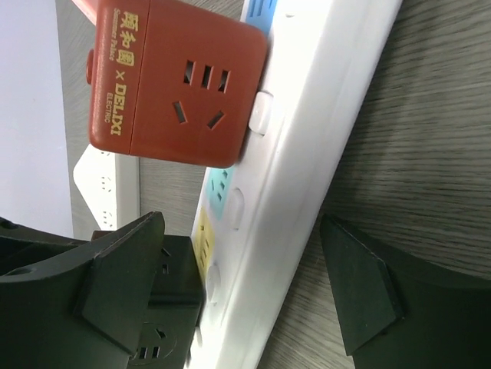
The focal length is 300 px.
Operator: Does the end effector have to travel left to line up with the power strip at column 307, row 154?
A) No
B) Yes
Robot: A) No
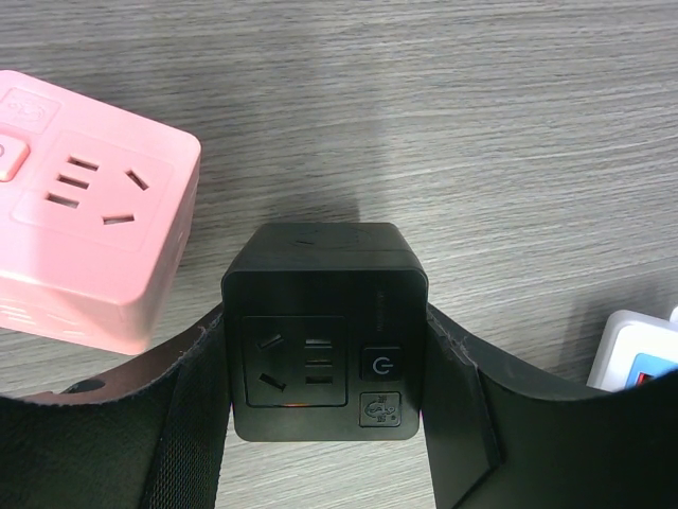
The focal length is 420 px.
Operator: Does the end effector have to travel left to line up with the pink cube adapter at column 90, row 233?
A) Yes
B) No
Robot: A) Yes
